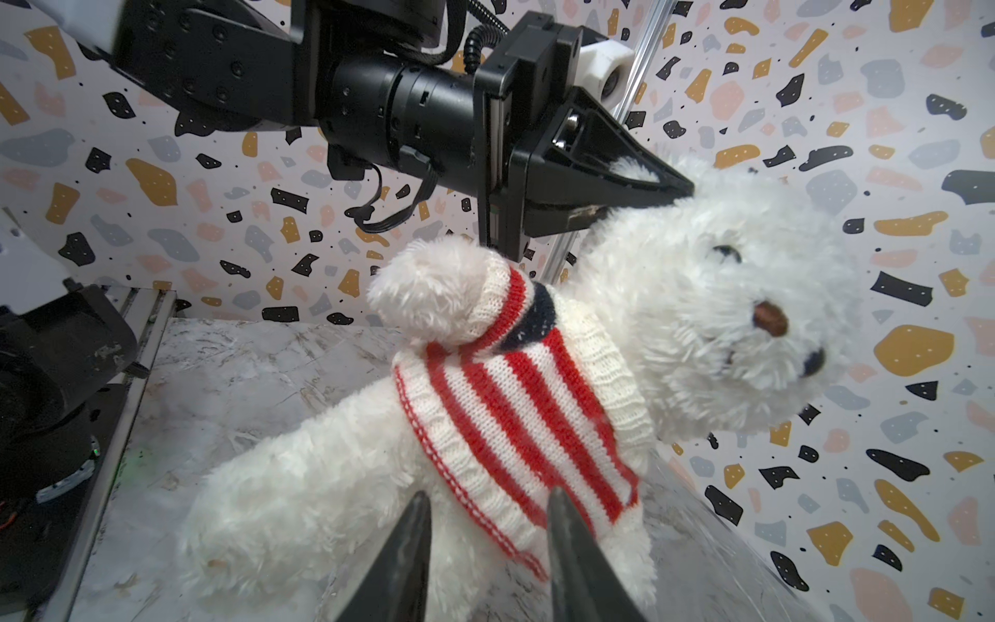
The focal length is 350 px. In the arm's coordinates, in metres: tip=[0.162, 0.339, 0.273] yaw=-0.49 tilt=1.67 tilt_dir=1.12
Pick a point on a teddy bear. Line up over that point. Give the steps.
Teddy bear: at (696, 329)
Where the gripper would land: below the image
Offset right in the image ~ 0.064 m
Offset up in the image ~ 0.046 m
Image right, in the arm's axes = (cos(yaw), sin(yaw)) = (cos(-0.49), sin(-0.49)) = (0.882, -0.471)
Image up, in the arm's axes = (-sin(yaw), cos(yaw)) = (0.471, 0.882)
Move = offset right * image right + offset up * image up = 0.064 * (0.882, -0.471) + 0.046 * (0.471, 0.882) = (0.078, 0.010) m
New position = tip + move = (0.162, 0.339) + (0.078, 0.010) = (0.240, 0.349) m
Distance to move = sqrt(0.078**2 + 0.010**2) = 0.079 m
Lined up to begin with (within 0.02 m)? 0.079 >= 0.02, so no
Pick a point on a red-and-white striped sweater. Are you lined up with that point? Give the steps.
Red-and-white striped sweater: at (523, 407)
Where the gripper would land: below the image
Offset right in the image ~ 0.017 m
Offset up in the image ~ 0.050 m
Image right, in the arm's axes = (cos(yaw), sin(yaw)) = (cos(-0.49), sin(-0.49)) = (0.882, -0.471)
Image up, in the arm's axes = (-sin(yaw), cos(yaw)) = (0.471, 0.882)
Move = offset right * image right + offset up * image up = 0.017 * (0.882, -0.471) + 0.050 * (0.471, 0.882) = (0.039, 0.036) m
New position = tip + move = (0.162, 0.339) + (0.039, 0.036) = (0.201, 0.375) m
Distance to move = sqrt(0.039**2 + 0.036**2) = 0.053 m
Lined up (within 0.02 m)? 0.053 >= 0.02, so no
